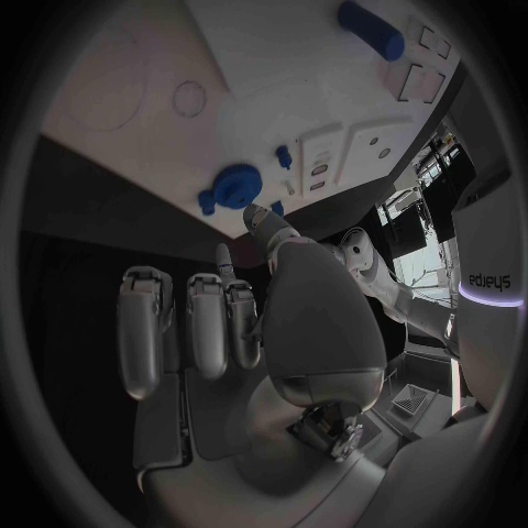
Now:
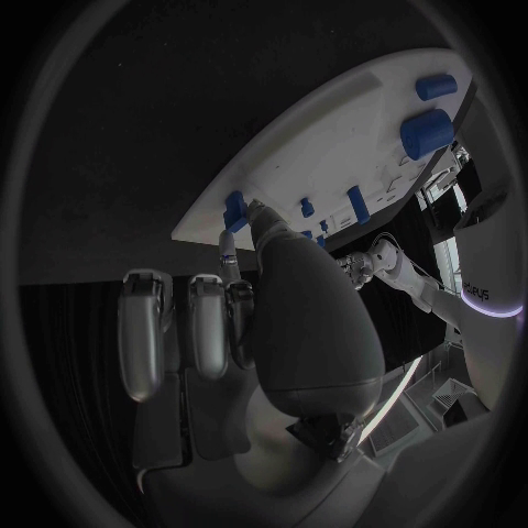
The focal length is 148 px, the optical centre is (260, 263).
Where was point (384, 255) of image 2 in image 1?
[362, 248]
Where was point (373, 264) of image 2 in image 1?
[346, 261]
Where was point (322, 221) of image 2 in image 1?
[281, 146]
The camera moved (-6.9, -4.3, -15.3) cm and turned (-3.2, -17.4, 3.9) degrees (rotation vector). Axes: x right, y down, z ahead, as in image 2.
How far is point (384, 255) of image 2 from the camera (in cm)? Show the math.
Same point in image 1: (362, 248)
Lens distortion: too large to triangulate
Depth by eye ≈ 37.0 cm
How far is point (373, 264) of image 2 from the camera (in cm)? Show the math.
Same point in image 1: (346, 261)
Lens distortion: too large to triangulate
Depth by eye ≈ 40.4 cm
